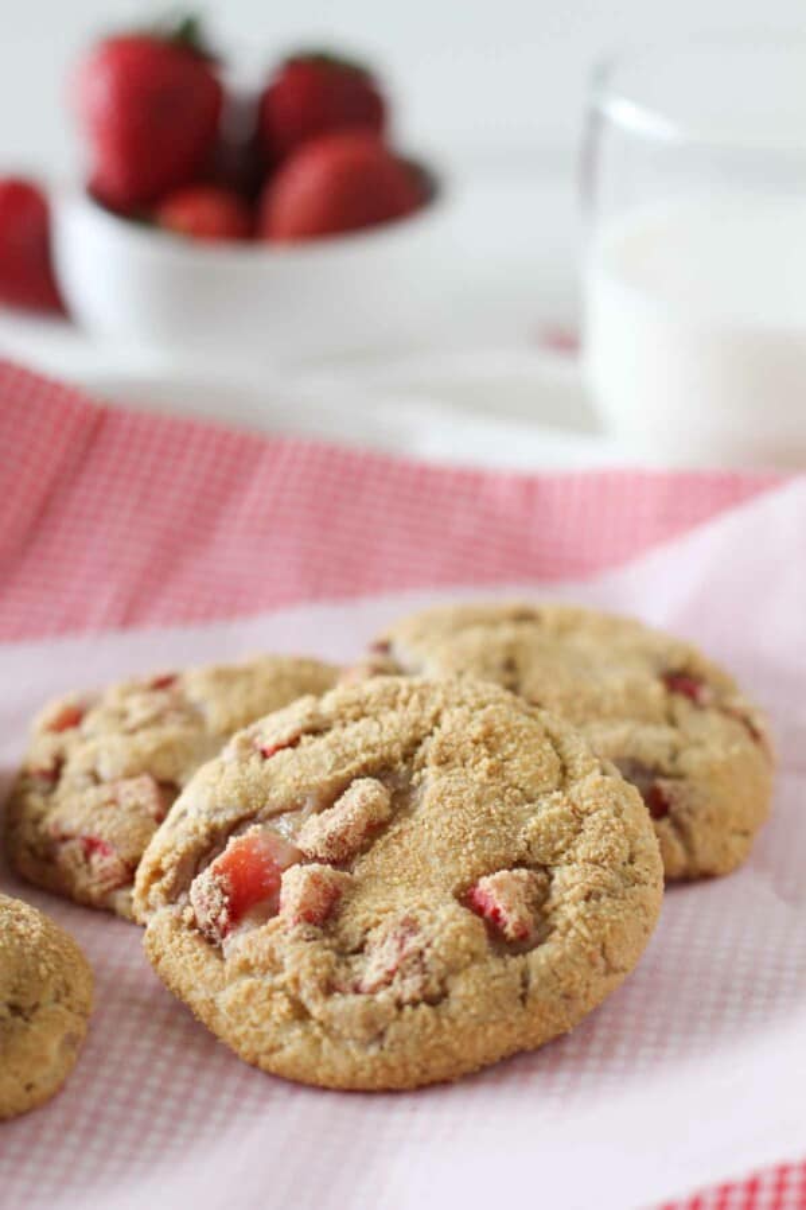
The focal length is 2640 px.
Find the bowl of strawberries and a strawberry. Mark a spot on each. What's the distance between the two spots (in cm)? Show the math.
Bowl of strawberries: at (244, 206), depth ≈ 66.3 cm
Strawberry: at (147, 113), depth ≈ 64.8 cm
Difference across the image ≈ 3.1 cm
Depth difference = 66.3 - 64.8 = 1.5 cm
Distance = √(difference across the image² + depth difference²) = √(3.1² + 1.5²) = 3.4 cm
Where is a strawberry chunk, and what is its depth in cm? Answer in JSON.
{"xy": [241, 880], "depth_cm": 43.4}
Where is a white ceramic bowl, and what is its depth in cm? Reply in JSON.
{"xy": [253, 286], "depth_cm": 64.4}
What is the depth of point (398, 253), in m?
0.656
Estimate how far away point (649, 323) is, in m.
0.586
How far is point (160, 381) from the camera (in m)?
0.585
